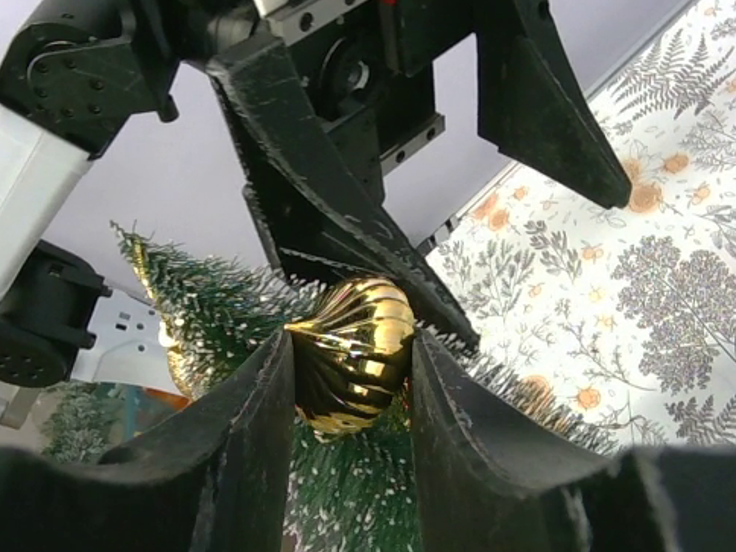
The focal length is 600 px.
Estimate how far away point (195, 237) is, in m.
0.793
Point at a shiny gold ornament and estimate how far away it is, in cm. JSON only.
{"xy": [350, 352], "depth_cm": 13.1}
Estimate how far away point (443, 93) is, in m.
0.705
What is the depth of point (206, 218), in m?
0.776
